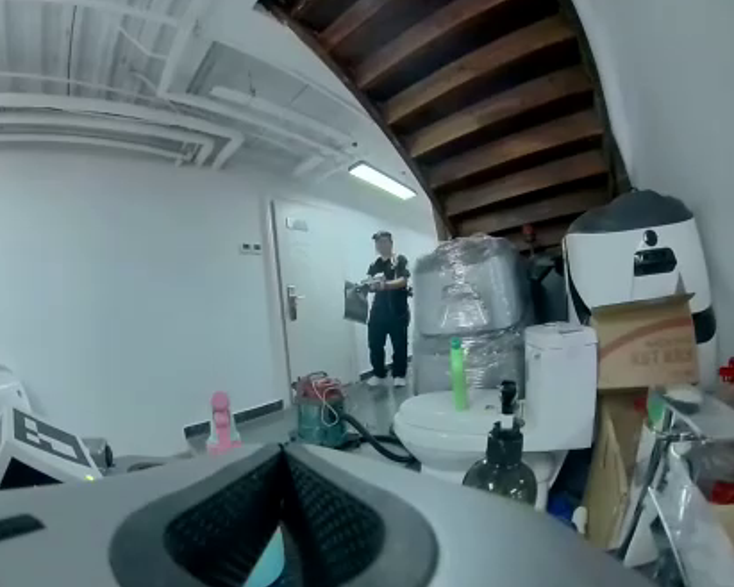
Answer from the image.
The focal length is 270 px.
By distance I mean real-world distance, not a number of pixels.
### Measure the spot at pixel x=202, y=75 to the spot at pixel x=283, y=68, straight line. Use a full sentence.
A string stretched from the spot at pixel x=202, y=75 to the spot at pixel x=283, y=68 would measure 609 millimeters.

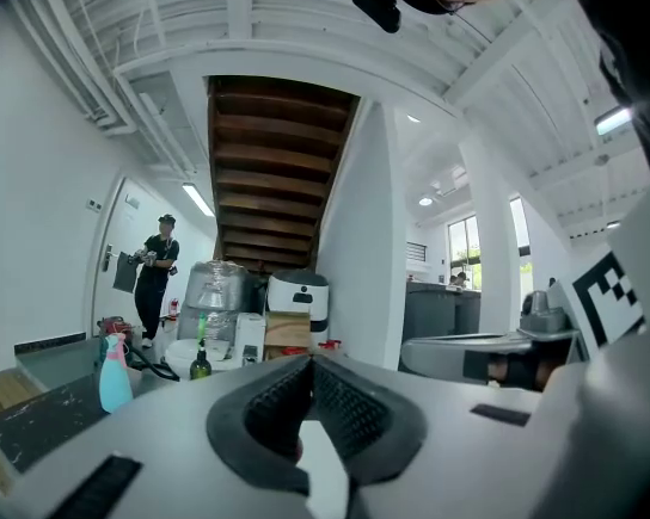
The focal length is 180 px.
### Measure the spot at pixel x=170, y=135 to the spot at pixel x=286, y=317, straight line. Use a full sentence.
A string stretched from the spot at pixel x=170, y=135 to the spot at pixel x=286, y=317 would measure 2166 millimeters.

